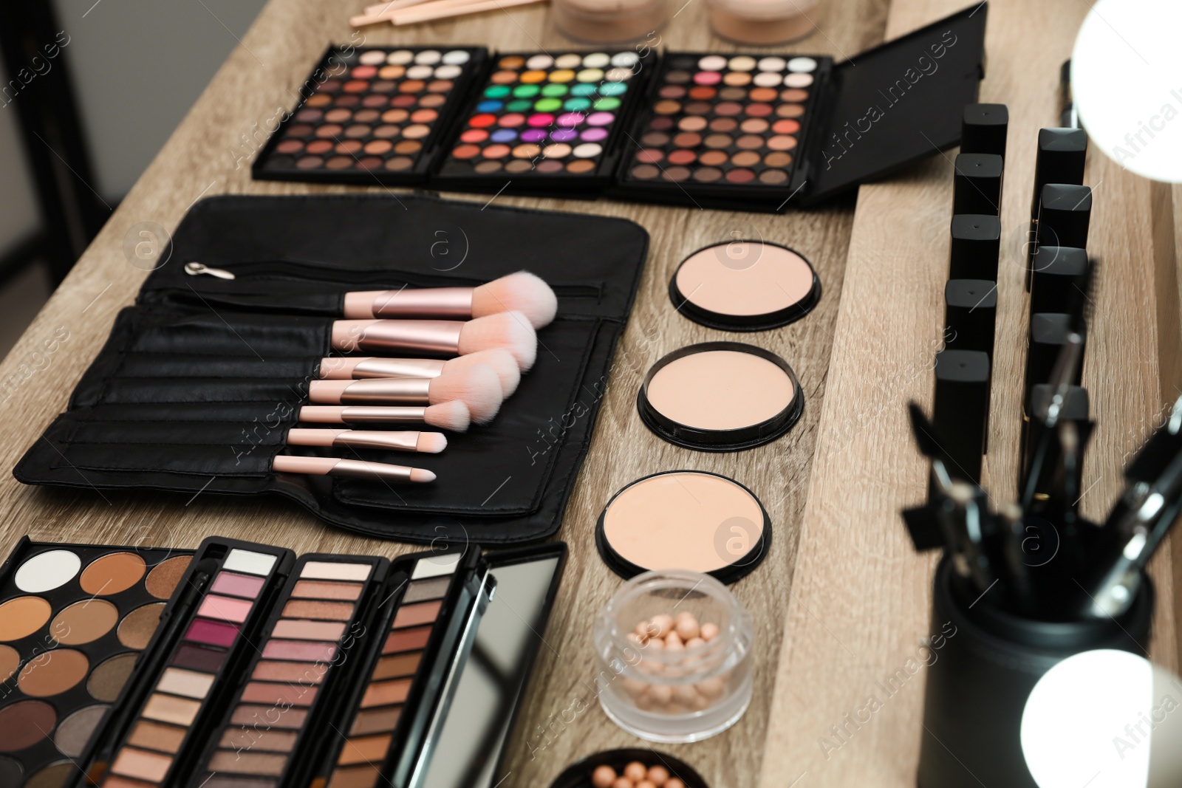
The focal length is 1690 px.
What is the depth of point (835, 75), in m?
0.766
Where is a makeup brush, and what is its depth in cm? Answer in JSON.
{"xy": [459, 301], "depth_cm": 64.8}
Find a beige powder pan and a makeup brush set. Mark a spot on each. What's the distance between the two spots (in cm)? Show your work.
Beige powder pan: at (685, 526), depth ≈ 57.9 cm
Makeup brush set: at (360, 365), depth ≈ 63.0 cm
Gap across the image ≈ 13.1 cm
Depth gap = 63.0 − 57.9 = 5.1 cm
Straight-line distance = √(gap across the image² + depth gap²) = √(13.1² + 5.1²) = 14.1 cm
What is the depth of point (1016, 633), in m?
0.426
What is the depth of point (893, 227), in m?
0.654
